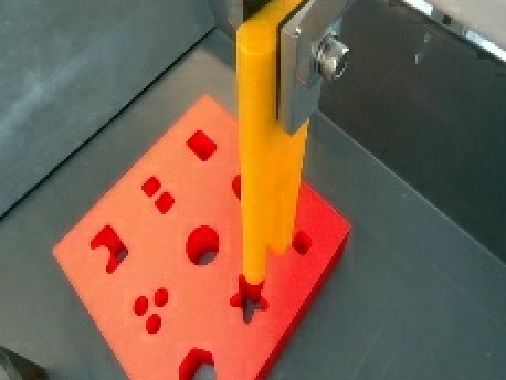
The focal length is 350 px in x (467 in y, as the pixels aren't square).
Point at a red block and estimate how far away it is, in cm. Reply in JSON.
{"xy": [155, 264], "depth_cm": 35.5}
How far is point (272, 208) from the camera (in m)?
0.195
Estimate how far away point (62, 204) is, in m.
0.448
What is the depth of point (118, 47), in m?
0.500
